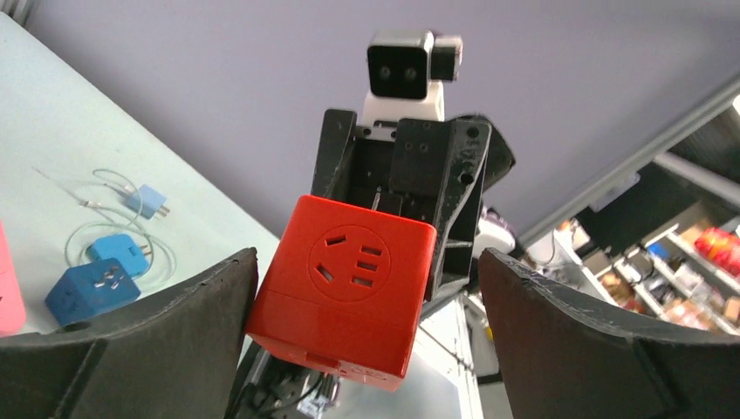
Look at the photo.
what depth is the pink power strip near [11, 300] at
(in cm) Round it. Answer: About 38 centimeters from the camera.
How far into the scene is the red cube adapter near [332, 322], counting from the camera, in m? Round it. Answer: 0.13 meters or so.
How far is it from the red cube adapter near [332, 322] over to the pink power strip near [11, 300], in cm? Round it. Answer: approx 43 centimeters
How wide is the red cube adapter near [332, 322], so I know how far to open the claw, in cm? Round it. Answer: The red cube adapter near [332, 322]: about 6 centimeters.
